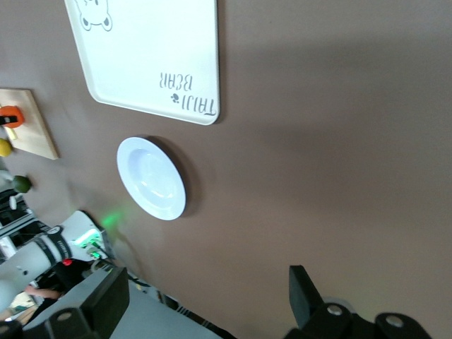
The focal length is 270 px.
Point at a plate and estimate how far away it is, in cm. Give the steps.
Position in the image: (152, 179)
Opposite edges: (126, 138), (176, 218)
Size in the image = sqrt((176 - 126)^2 + (218 - 138)^2) = 94 px
True size: about 21.9 cm
Distance from the camera = focal length * true size / size in the image = 270 * 21.9 / 94 = 62.9 cm
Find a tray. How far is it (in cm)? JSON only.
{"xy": [152, 57], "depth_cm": 51.8}
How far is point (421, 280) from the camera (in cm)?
41.7
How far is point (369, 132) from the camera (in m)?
0.368
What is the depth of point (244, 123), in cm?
47.3
